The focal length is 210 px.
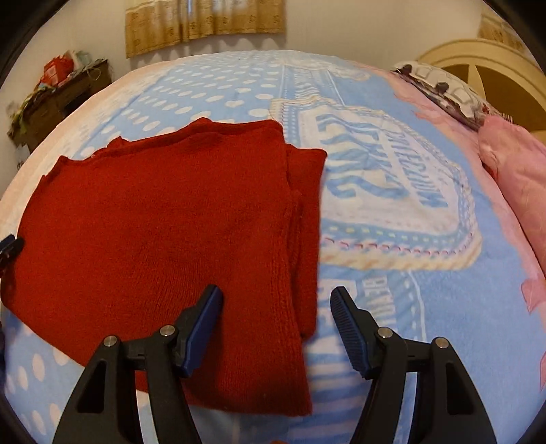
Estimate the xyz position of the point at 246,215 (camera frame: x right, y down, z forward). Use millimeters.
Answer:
(-21, -14, 143)

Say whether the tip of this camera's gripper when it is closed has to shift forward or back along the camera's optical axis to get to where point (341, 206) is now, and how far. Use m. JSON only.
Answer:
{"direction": "forward", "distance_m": 0.044}

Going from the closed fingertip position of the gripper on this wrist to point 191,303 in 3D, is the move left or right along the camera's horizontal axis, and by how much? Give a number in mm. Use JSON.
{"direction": "left", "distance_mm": 50}

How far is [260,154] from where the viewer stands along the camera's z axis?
0.603 feet

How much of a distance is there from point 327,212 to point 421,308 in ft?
0.357

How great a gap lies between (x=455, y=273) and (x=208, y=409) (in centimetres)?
21.5

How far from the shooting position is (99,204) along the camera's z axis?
5.81 inches

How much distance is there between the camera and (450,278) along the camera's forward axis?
0.133m

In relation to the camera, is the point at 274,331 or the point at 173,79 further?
the point at 173,79

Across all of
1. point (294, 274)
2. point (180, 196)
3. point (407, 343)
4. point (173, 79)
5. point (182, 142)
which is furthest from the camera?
point (173, 79)

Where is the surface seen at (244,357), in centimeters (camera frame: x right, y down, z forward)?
(-1.7, 6.2, 9.4)

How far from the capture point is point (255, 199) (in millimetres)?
151

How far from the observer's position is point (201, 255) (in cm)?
12.7

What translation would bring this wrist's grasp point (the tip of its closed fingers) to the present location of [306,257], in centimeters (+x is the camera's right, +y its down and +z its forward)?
(1.8, -2.3, 0.5)

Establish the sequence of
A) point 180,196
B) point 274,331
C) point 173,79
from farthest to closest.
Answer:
point 173,79, point 180,196, point 274,331

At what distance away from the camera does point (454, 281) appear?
0.431 ft

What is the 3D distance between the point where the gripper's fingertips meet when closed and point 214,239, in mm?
54

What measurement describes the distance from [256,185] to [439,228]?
18.1 cm

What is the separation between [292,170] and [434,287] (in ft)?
0.509

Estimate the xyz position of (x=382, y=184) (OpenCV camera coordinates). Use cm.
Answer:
(10.7, -5.3, 19.1)

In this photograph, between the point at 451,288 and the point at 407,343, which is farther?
the point at 451,288

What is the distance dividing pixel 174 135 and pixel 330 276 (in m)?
0.222

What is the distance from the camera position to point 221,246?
0.431 ft

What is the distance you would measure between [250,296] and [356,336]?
0.198 ft

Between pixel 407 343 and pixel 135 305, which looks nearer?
pixel 407 343

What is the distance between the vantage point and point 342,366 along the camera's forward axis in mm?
102

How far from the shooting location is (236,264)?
0.124m
